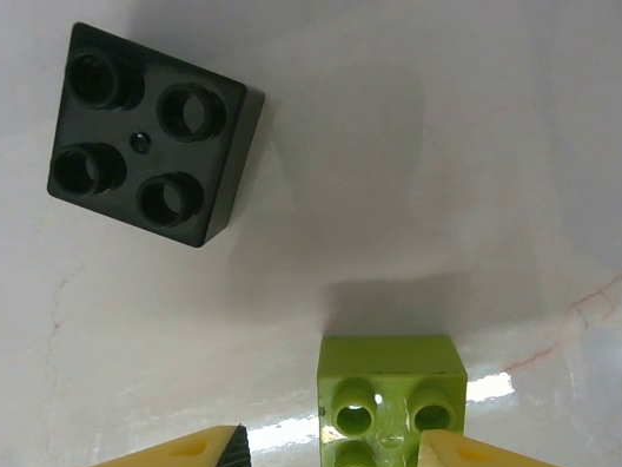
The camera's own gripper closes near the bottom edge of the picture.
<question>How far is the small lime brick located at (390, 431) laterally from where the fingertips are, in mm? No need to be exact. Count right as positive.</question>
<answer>12</answer>
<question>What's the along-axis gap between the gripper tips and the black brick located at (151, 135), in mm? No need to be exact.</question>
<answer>17</answer>
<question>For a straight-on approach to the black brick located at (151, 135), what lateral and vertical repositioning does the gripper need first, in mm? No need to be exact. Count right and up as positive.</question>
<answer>(-33, 59)</answer>
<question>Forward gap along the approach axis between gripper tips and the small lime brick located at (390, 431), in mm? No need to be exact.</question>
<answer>6</answer>
